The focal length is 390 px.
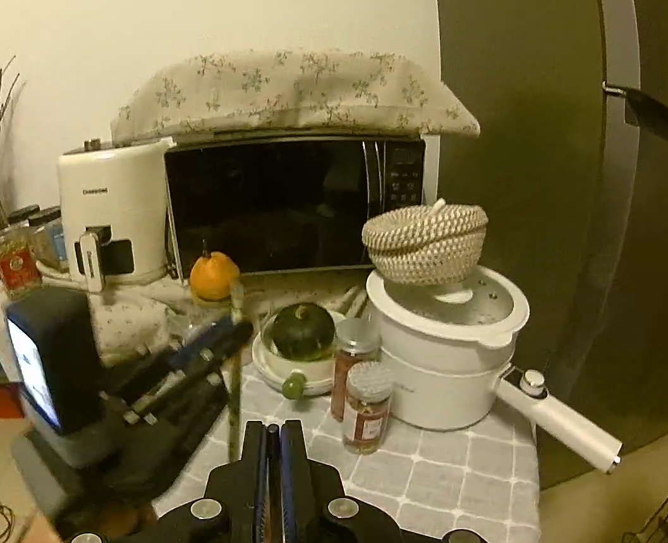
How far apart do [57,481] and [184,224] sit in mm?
539

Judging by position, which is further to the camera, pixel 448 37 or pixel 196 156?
pixel 448 37

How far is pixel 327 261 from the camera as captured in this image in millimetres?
702

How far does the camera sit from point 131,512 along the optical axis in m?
0.14

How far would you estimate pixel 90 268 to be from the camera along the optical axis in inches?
24.02

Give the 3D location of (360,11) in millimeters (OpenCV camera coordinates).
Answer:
(90, -646, 807)

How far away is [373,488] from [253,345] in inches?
11.80

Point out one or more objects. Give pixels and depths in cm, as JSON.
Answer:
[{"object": "white pot", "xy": [450, 356], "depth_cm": 44.4}, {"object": "table", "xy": [450, 476], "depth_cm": 43.6}]

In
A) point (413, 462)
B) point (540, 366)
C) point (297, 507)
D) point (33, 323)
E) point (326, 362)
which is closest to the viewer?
point (297, 507)

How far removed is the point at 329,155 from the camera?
0.62m

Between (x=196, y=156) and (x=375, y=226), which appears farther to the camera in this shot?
(x=196, y=156)

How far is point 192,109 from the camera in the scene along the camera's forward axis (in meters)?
0.53

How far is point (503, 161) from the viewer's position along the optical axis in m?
0.71

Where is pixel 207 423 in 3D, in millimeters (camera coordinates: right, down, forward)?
(-63, 76, 179)

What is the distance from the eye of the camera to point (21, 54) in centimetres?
64.2

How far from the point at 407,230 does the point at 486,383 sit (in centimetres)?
22.0

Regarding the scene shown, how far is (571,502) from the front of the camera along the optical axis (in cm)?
67.7

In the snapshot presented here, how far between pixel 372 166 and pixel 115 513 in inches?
23.97
